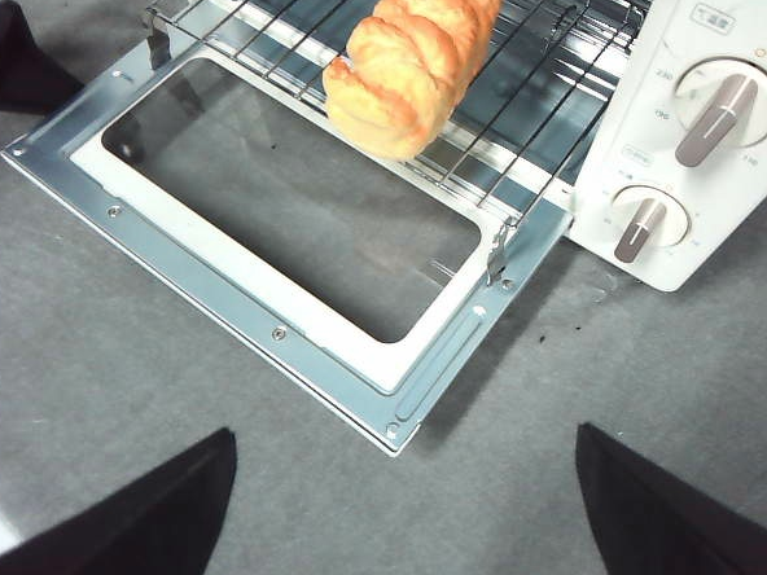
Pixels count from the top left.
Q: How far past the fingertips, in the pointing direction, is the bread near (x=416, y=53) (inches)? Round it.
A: About 7 in, forward only.
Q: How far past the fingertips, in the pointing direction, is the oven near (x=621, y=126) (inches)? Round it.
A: About 6 in, forward only.
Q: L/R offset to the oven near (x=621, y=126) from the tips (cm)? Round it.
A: 9 cm to the right, approximately.
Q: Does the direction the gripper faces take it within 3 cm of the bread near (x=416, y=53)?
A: no
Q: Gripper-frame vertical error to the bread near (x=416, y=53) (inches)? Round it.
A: Move the gripper 3 in up.
